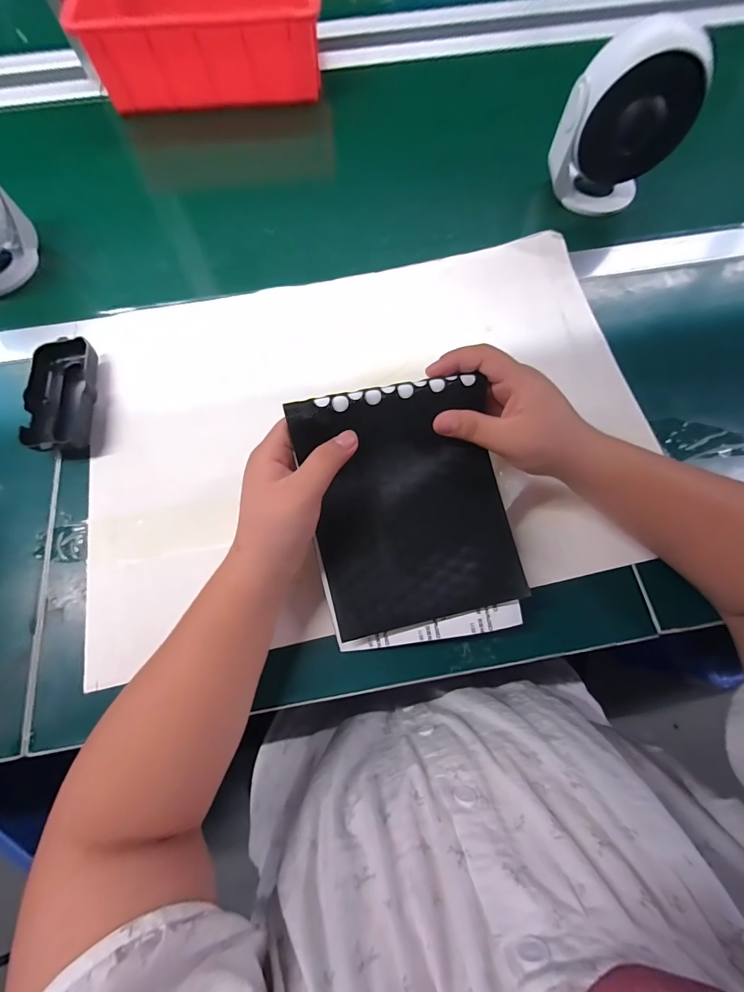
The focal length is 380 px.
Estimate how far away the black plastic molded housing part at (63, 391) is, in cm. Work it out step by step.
Edges: (80, 337), (64, 459)
Physical span ~ 11.3 cm
Span in the image = sqrt((80 - 64)**2 + (459 - 337)**2) = 123 px
Depth = focal length * physical span / span in the image = 380 * 11.3 / 123 = 34.9 cm
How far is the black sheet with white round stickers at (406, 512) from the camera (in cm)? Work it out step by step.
Edges: (380, 386), (427, 626)
Physical span ~ 16.8 cm
Span in the image = sqrt((427 - 380)**2 + (626 - 386)**2) = 245 px
Depth = focal length * physical span / span in the image = 380 * 16.8 / 245 = 26.1 cm
